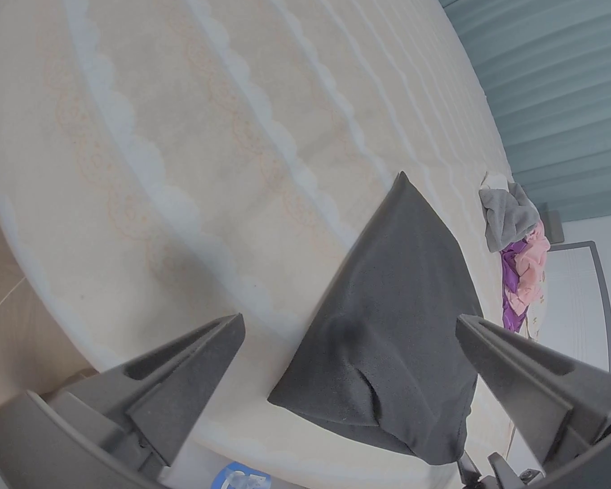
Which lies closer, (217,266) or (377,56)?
(217,266)

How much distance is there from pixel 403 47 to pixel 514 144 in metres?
1.45

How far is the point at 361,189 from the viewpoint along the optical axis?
18.2 centimetres

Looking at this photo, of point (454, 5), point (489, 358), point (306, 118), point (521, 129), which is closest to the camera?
point (489, 358)

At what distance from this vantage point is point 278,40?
5.50 inches

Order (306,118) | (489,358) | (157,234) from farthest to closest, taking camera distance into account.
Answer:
(306,118) > (157,234) > (489,358)

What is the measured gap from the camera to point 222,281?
0.12 m

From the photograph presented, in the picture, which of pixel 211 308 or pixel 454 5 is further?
pixel 454 5

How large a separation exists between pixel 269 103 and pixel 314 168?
5.4 cm

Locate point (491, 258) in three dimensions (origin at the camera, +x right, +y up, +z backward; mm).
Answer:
(402, -44, -413)

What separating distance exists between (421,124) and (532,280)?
1.703 ft

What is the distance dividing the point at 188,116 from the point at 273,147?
0.175ft

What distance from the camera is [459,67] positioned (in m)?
0.50

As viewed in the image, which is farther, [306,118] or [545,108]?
[545,108]

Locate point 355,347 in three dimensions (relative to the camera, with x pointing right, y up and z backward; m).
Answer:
(0.030, -0.068, -0.147)

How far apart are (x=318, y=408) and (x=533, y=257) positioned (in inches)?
24.38

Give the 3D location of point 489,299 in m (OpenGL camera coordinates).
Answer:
(0.365, -0.126, -0.384)

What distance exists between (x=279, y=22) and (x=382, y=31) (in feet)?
0.65

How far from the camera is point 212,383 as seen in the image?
0.260ft

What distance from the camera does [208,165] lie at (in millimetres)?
116

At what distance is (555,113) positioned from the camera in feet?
2.37

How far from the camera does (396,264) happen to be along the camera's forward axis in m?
0.18

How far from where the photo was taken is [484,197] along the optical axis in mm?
394
